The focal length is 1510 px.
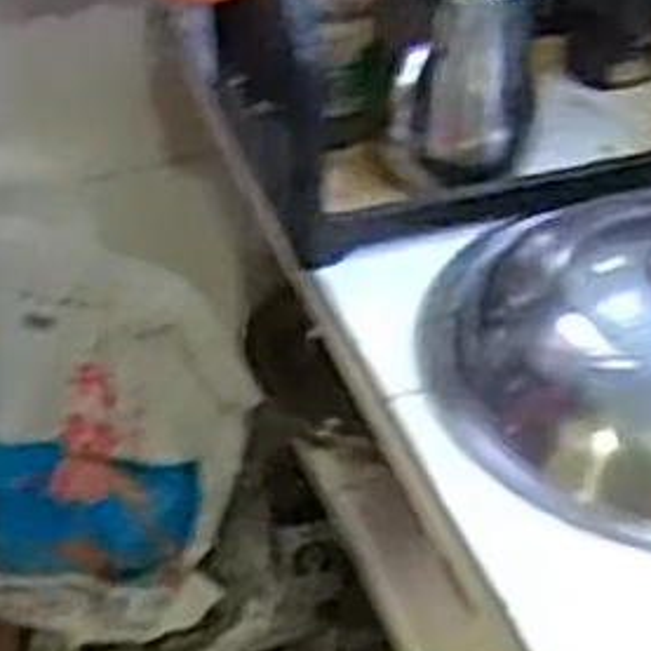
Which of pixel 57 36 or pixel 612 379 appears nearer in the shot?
pixel 612 379

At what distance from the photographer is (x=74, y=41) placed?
132.0cm

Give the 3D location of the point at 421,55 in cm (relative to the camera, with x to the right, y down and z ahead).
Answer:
(6.2, -17.2, 95.3)

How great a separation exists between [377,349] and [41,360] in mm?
546

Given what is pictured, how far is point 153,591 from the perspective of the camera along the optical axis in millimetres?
1472

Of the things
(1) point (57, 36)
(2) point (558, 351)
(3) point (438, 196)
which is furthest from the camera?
(1) point (57, 36)

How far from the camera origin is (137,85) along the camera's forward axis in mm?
1356

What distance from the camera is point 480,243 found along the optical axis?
1.01 meters

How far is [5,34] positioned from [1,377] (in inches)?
12.70

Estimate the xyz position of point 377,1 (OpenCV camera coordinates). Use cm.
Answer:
(3.7, -22.9, 105.7)

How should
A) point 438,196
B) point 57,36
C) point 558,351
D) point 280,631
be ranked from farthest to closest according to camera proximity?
1. point 280,631
2. point 57,36
3. point 438,196
4. point 558,351

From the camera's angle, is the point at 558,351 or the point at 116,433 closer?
the point at 558,351

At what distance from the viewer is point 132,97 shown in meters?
1.36

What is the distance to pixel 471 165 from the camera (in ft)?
3.46

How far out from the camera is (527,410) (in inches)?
36.42

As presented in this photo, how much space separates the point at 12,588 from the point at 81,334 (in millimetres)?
254

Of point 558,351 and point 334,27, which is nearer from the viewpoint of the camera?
point 558,351

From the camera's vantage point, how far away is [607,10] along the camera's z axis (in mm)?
1157

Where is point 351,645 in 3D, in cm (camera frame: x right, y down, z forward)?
(2.6, 34.2, 167.3)

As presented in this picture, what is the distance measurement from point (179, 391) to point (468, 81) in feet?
1.75

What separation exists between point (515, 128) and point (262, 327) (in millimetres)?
459

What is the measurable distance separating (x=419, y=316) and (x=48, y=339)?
0.54 meters

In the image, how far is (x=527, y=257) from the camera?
0.98m
